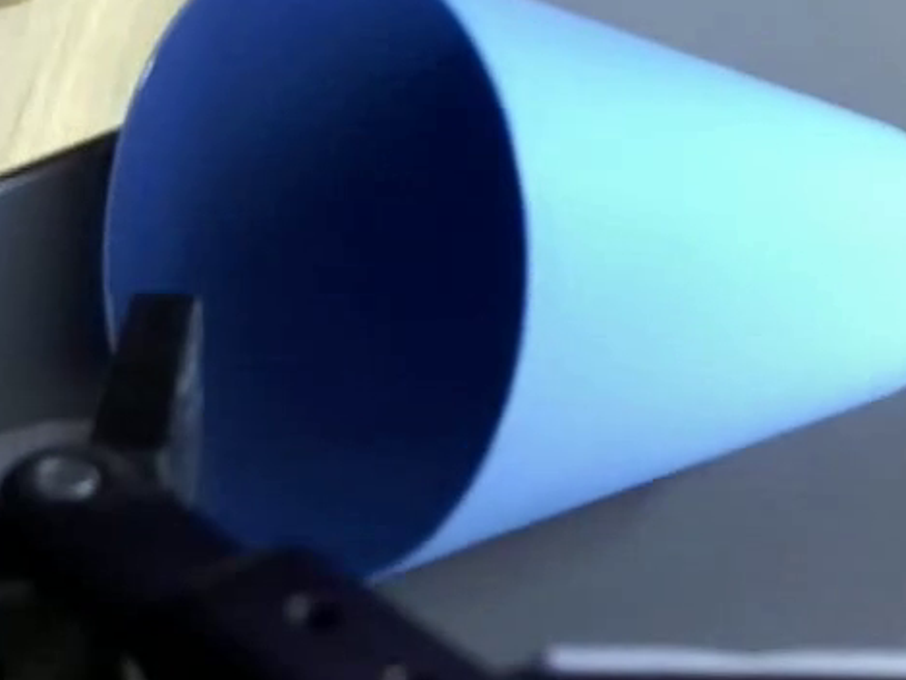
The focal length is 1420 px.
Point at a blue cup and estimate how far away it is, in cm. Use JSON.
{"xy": [557, 259], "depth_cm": 15.9}
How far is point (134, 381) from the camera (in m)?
0.14
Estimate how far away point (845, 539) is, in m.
0.34
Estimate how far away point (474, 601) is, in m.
0.27
